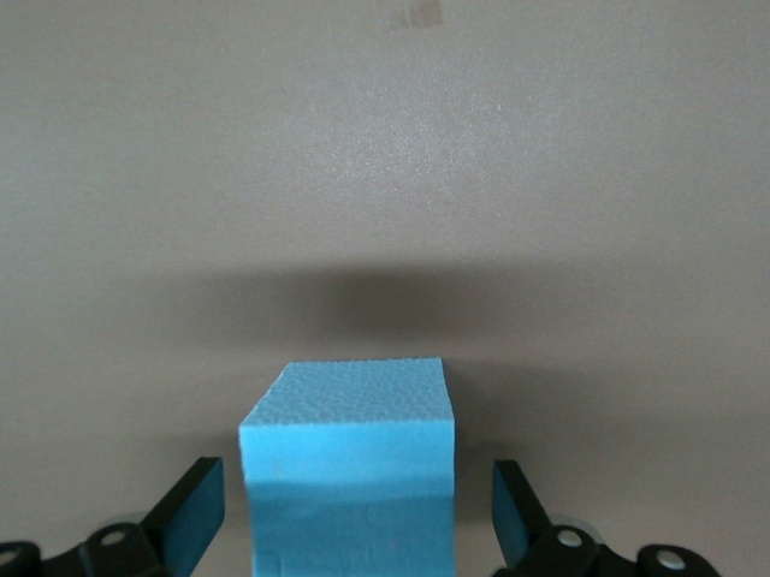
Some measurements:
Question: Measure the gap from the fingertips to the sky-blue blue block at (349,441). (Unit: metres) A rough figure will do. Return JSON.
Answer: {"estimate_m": 0.05}

